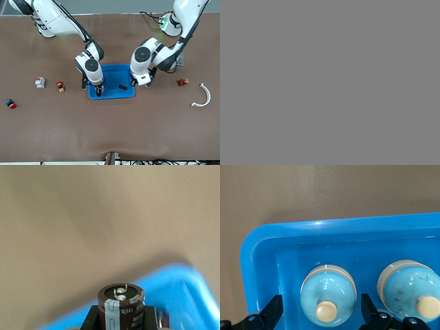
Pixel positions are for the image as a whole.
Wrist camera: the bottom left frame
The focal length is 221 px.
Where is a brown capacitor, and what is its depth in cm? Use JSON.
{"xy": [121, 323], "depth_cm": 12.8}
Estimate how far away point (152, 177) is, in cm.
27.8
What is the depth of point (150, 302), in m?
0.294
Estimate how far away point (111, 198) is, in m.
0.286
